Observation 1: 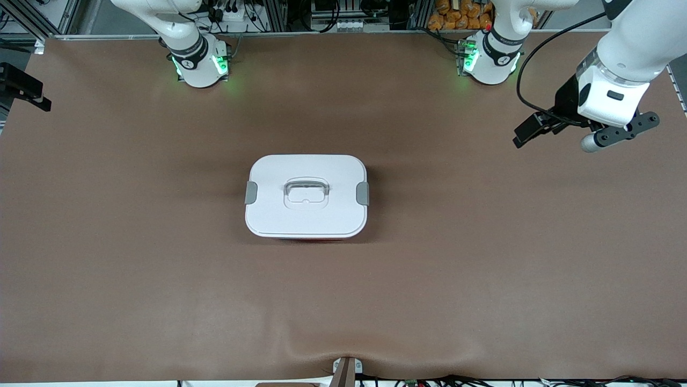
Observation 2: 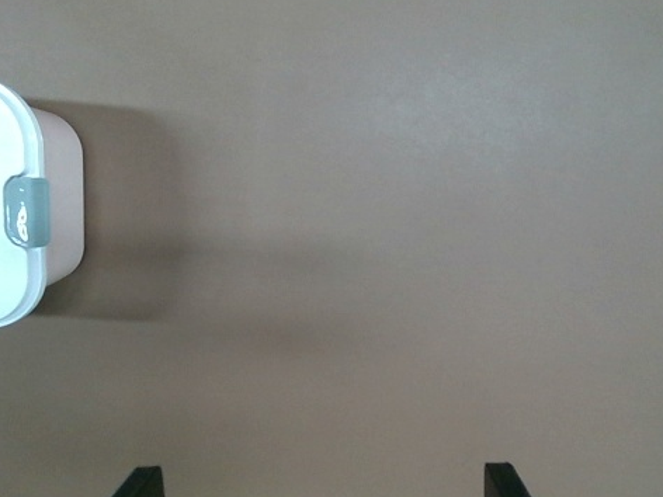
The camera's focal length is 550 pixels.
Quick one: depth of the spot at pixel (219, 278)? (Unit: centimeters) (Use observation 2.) 67.4 cm
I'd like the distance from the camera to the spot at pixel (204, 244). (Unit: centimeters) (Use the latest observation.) 66.9 cm
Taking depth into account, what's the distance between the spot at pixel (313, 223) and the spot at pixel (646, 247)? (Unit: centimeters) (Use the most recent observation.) 40.2 cm
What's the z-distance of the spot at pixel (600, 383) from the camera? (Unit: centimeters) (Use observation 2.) 66.1 cm
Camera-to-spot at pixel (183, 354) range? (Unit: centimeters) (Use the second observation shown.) 69.3 cm
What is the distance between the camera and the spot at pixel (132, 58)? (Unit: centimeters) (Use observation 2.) 64.1 cm
